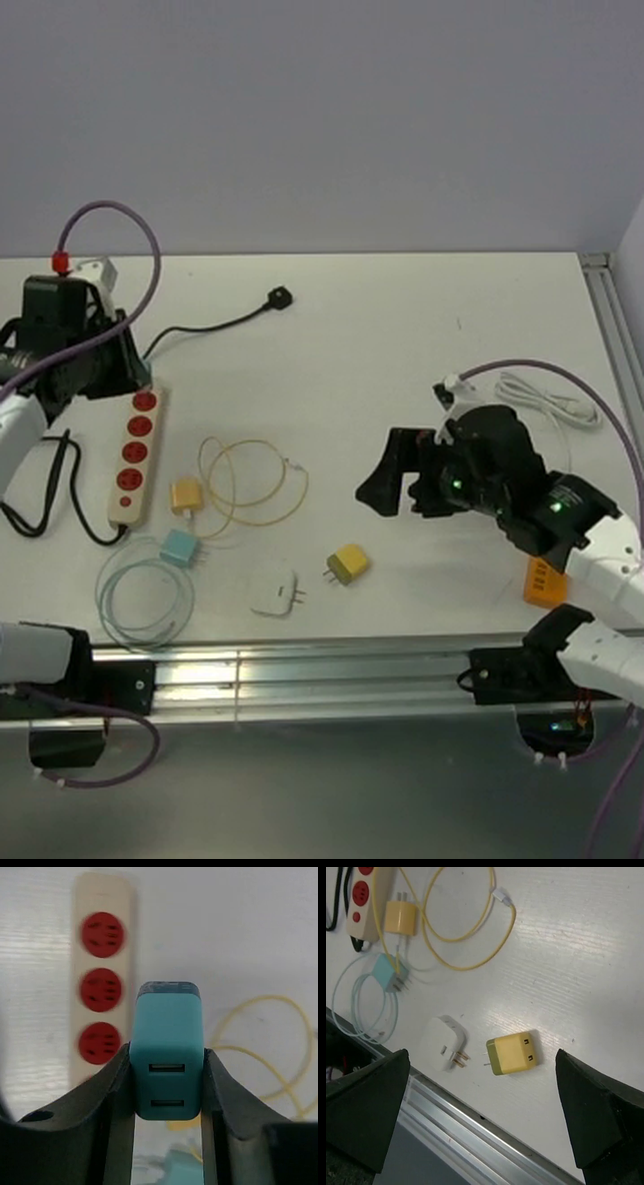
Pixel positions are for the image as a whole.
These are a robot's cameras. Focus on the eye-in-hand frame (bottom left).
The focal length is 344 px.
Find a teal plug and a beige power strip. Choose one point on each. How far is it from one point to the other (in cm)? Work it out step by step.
Teal plug: pixel (166, 1064), depth ≈ 12.0 cm
Beige power strip: pixel (105, 941), depth ≈ 27.8 cm
Difference in the image plane ≈ 9.6 cm
Depth difference = 27.8 - 12.0 = 15.8 cm
Total distance = √(difference in the image plane² + depth difference²) = √(9.6² + 15.8²) = 18.5 cm
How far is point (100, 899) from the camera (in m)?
0.276
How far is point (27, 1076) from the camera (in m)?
0.308
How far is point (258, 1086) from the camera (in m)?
0.365
